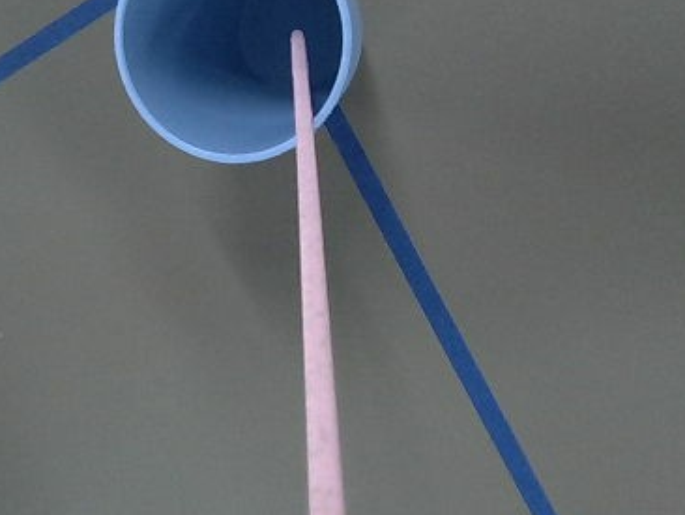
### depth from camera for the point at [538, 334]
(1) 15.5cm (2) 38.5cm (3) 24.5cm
(2) 38.5cm

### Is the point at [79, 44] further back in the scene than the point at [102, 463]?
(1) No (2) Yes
(1) No

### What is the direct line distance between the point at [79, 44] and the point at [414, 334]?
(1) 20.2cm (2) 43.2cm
(1) 20.2cm

